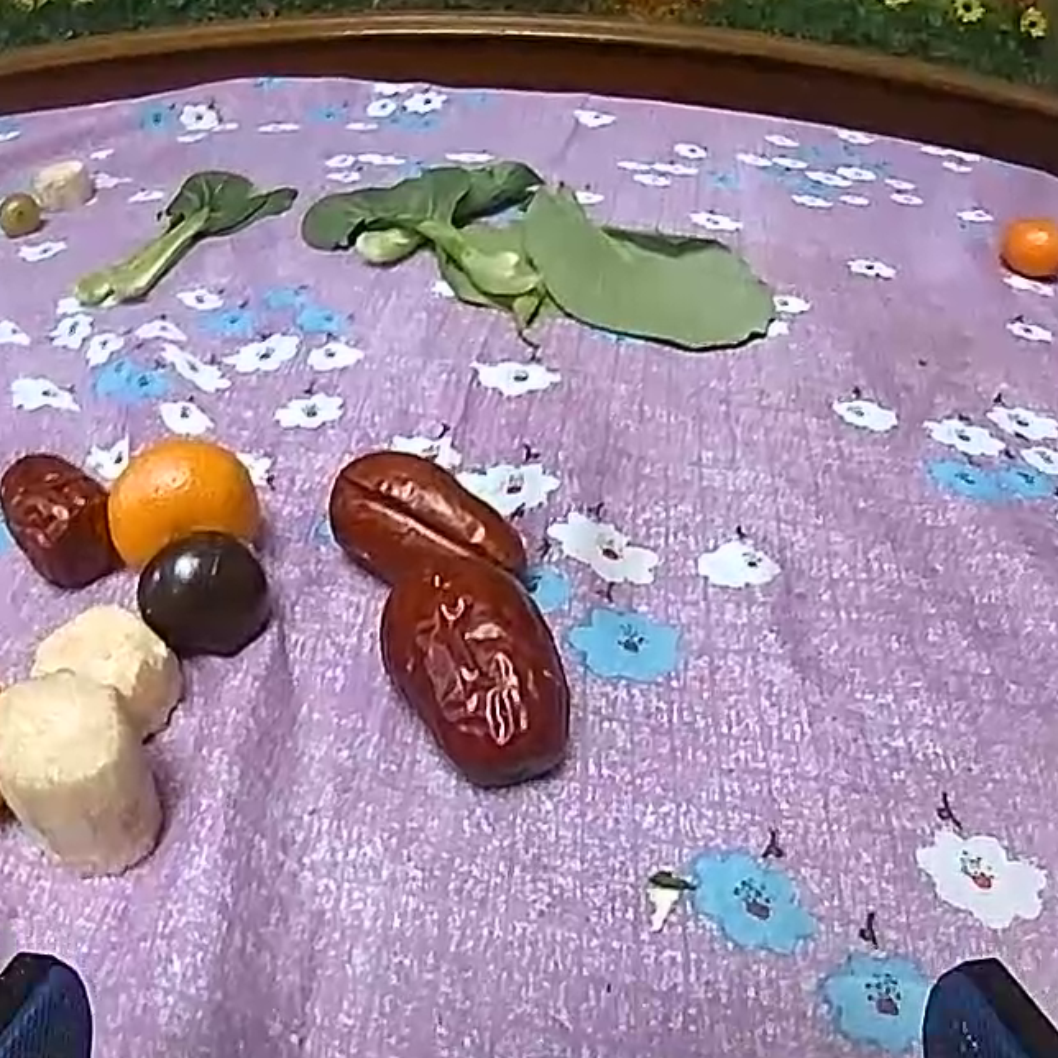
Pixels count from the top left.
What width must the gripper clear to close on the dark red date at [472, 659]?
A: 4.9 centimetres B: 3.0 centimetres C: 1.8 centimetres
B

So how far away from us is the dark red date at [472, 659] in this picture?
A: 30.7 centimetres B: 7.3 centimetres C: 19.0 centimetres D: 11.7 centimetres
C

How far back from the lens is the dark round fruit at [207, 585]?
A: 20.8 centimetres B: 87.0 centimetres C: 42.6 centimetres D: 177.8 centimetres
A

